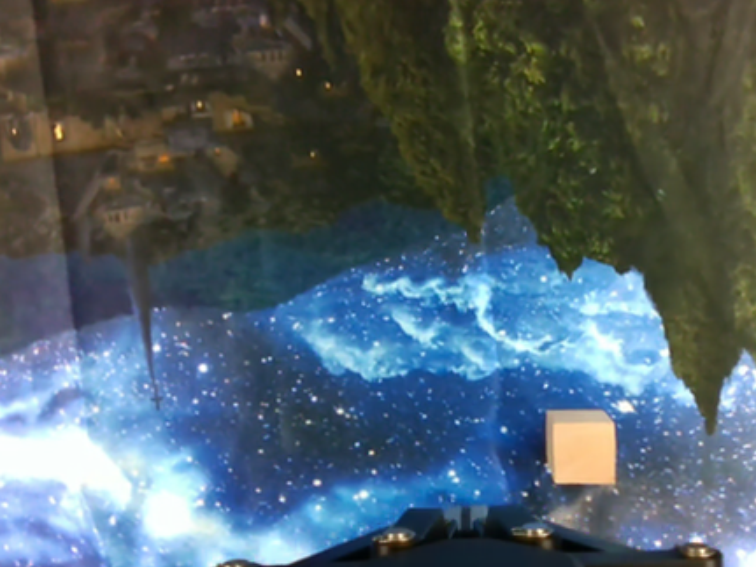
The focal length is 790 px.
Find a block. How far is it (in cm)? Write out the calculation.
Location: (579, 429)
Endpoints: (581, 411), (581, 483)
Span in the image = 483 − 411 = 72 px
Physical span ≈ 3.4 cm
Distance = focal length × physical span ÷ span in the image = 790 × 3.4 ÷ 72 = 37.3 cm
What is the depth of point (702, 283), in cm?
39.8
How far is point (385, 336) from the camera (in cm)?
39.7
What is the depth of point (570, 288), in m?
0.396
